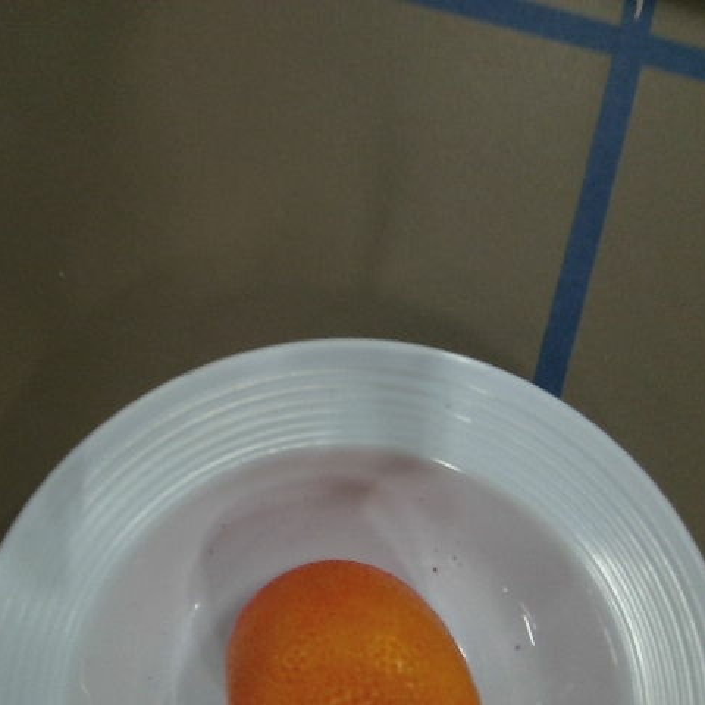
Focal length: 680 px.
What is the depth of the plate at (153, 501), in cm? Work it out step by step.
True size ≈ 18.2 cm
Edge pixels: (16, 522), (680, 522)
Apparent size = 680 − 16 = 664 px
Distance from the camera = focal length × true size ÷ apparent size = 680 × 18.2 ÷ 664 = 18.6 cm
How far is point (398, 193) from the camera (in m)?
0.22
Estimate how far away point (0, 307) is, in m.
0.22
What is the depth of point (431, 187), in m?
0.22
